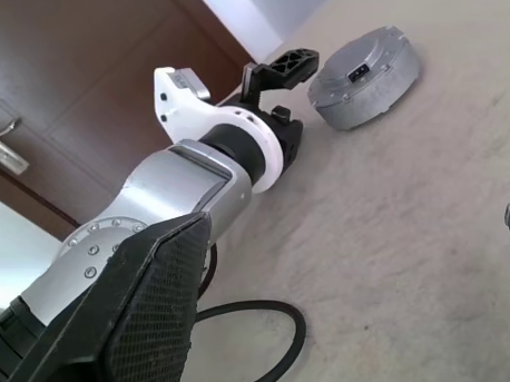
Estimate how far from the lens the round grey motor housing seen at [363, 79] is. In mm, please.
320
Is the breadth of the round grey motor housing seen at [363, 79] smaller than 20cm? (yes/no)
Yes
